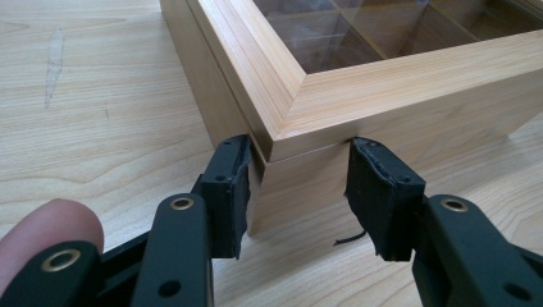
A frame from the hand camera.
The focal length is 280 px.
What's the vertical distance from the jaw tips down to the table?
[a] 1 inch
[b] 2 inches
b
